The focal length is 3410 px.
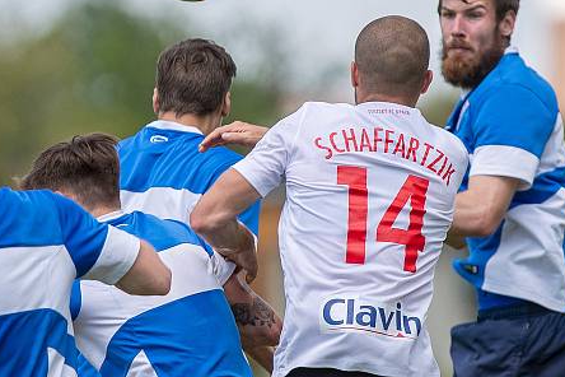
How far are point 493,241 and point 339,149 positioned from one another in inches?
120

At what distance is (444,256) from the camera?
75454 mm

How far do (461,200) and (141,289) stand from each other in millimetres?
2810

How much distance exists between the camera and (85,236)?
1208 cm

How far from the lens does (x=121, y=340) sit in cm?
1349

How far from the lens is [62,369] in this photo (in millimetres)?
11968

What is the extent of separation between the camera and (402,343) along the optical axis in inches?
516

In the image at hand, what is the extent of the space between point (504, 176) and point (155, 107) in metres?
1.59

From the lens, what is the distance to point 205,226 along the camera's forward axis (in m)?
13.4

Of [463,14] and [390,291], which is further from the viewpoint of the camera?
[463,14]

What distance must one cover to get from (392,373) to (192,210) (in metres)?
1.11

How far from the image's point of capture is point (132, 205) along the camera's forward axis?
1505cm

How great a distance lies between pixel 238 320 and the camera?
1506cm

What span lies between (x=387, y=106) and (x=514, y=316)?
3.00 m

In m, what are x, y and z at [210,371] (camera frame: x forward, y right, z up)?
(13.42, -0.28, -0.72)

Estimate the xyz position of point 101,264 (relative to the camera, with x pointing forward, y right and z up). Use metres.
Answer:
(12.14, -0.65, -0.27)

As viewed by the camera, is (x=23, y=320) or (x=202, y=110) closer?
(x=23, y=320)

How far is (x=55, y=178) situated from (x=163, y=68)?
173 cm

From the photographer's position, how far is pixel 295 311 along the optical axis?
13.2 meters

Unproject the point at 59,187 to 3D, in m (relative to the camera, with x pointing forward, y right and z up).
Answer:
(13.49, -0.89, 0.00)
